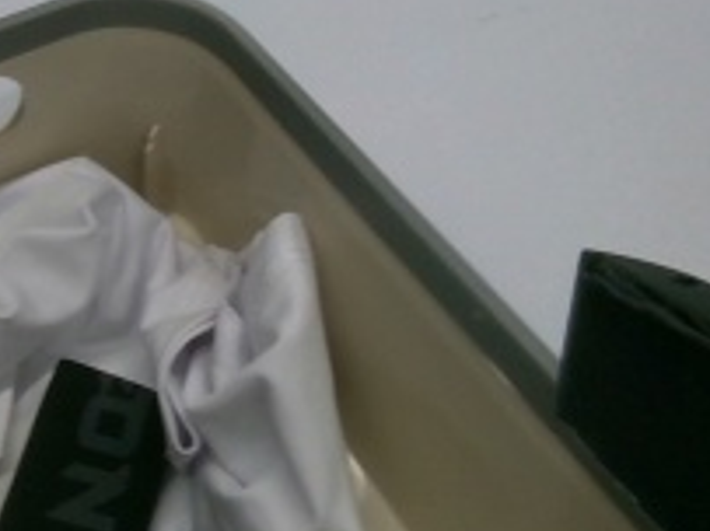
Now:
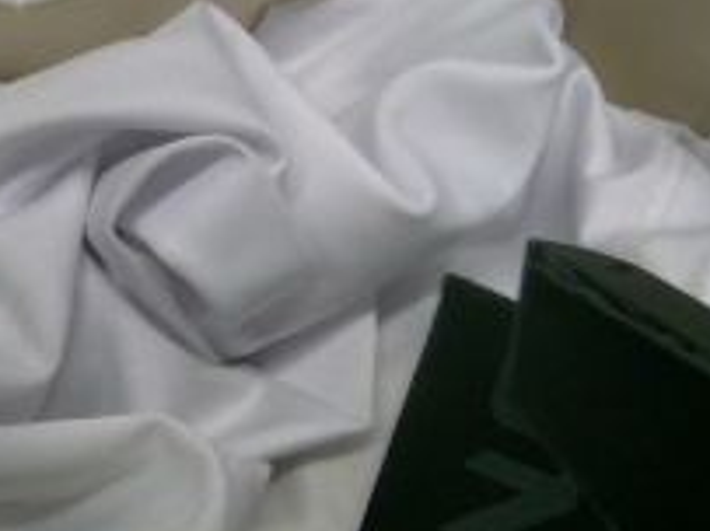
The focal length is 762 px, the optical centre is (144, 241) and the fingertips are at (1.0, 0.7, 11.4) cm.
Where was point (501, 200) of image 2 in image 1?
[74, 307]
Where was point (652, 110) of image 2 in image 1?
[221, 242]
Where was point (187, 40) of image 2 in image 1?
out of view
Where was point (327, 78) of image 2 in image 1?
out of view
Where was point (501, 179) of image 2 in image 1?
[71, 295]
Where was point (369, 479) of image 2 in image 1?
[3, 493]
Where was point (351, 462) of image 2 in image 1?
out of view
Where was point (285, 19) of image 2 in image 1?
out of view
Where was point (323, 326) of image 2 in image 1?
out of view
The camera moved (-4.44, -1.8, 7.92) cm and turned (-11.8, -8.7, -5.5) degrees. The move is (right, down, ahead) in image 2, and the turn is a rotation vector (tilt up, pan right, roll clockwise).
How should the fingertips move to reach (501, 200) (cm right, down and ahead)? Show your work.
Same point in image 1: (74, 307)
Lens distortion: small
With the camera's turn undone = (74, 307) rotated by (11.8, 8.7, 5.5) degrees = (192, 148)
Shift in x = 192 - 501 = -309 px
Pixels from centre = 192 - 144 = 48 px
Depth = (focal length * move right - pixels from centre * move ahead) / shift = (762 * (-4.44) - 48 * 7.92) / (-309) = (-3383.28 - 380.16) / (-309) = -3763.44 / (-309) = 12.2 cm
Right of the camera = (x - centre x) * depth / focal length = (501 - 144) * 12.2 / 762 = 5.7 cm
Down from the camera = (y - centre y) * depth / focal length = (200 - 241) * 12.2 / 762 = -0.7 cm
Offset = (right, down, depth) - fingertips = (5.7, -0.7, 12.2) - (1.0, 0.7, 11.4) = (4.7, -1.4, 0.8) cm
Between the fingers? maybe
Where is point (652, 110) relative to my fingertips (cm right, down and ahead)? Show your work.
Same point in image 1: (221, 242)
Lens distortion: small
With the camera's turn undone = (221, 242) rotated by (11.8, 8.7, 5.5) degrees = (351, 94)
Shift in x = 351 - 652 = -301 px
Pixels from centre = 351 - 144 = 207 px
Depth = (focal length * move right - pixels from centre * move ahead) / shift = (762 * (-4.44) - 207 * 7.92) / (-301) = (-3383.28 - 1639.44) / (-301) = -5022.72 / (-301) = 16.7 cm
Right of the camera: about 11.3 cm
Down from the camera: about -2.9 cm
Offset = (right, down, depth) - fingertips = (11.3, -2.9, 16.7) - (1.0, 0.7, 11.4) = (10.3, -3.6, 5.3) cm
Between the fingers? no
